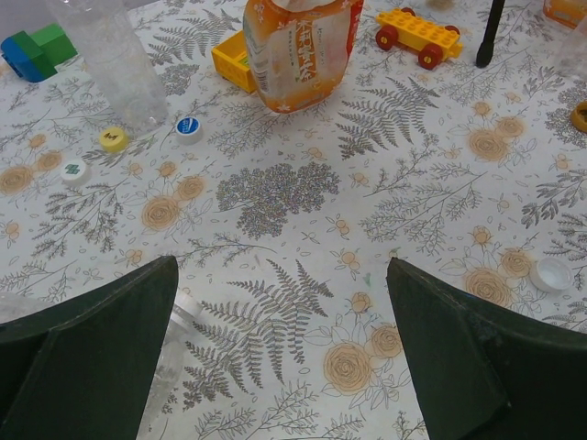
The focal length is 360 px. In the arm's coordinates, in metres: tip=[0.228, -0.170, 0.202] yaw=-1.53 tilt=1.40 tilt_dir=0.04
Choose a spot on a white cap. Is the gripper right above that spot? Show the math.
White cap: at (76, 171)
Spot straight below the gripper: (287, 350)
Error right in the picture ≈ -0.233 m
Error up in the picture ≈ 0.184 m
Picture right, in the arm's axes = (cos(yaw), sin(yaw)) = (cos(-1.53), sin(-1.53)) = (0.041, -0.999)
Picture up, in the arm's axes = (-sin(yaw), cos(yaw)) = (0.999, 0.041)
Move = error right · picture right + error up · picture up = -0.233 · (0.041, -0.999) + 0.184 · (0.999, 0.041) = (0.174, 0.240) m
Target = tip + move = (0.228, -0.170) + (0.174, 0.240) = (0.402, 0.070) m
Distance to move = √(0.174² + 0.240²) = 0.296 m
Lined up (within 0.02 m)? 0.296 ≥ 0.02, so no
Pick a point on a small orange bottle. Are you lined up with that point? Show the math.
Small orange bottle: at (300, 40)
Spot straight below the gripper: (287, 350)
Error right in the picture ≈ 0.012 m
Error up in the picture ≈ 0.276 m
Picture right, in the arm's axes = (cos(yaw), sin(yaw)) = (cos(-1.53), sin(-1.53)) = (0.041, -0.999)
Picture up, in the arm's axes = (-sin(yaw), cos(yaw)) = (0.999, 0.041)
Move = error right · picture right + error up · picture up = 0.012 · (0.041, -0.999) + 0.276 · (0.999, 0.041) = (0.276, -0.001) m
Target = tip + move = (0.228, -0.170) + (0.276, -0.001) = (0.504, -0.171) m
Distance to move = √(0.276² + (-0.001)²) = 0.276 m
Lined up (within 0.02 m)? 0.276 ≥ 0.02, so no
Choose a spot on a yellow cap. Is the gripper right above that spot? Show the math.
Yellow cap: at (113, 137)
Spot straight below the gripper: (287, 350)
Error right in the picture ≈ -0.203 m
Error up in the picture ≈ 0.230 m
Picture right, in the arm's axes = (cos(yaw), sin(yaw)) = (cos(-1.53), sin(-1.53)) = (0.041, -0.999)
Picture up, in the arm's axes = (-sin(yaw), cos(yaw)) = (0.999, 0.041)
Move = error right · picture right + error up · picture up = -0.203 · (0.041, -0.999) + 0.230 · (0.999, 0.041) = (0.221, 0.212) m
Target = tip + move = (0.228, -0.170) + (0.221, 0.212) = (0.449, 0.042) m
Distance to move = √(0.221² + 0.212²) = 0.306 m
Lined up (within 0.02 m)? 0.306 ≥ 0.02, so no
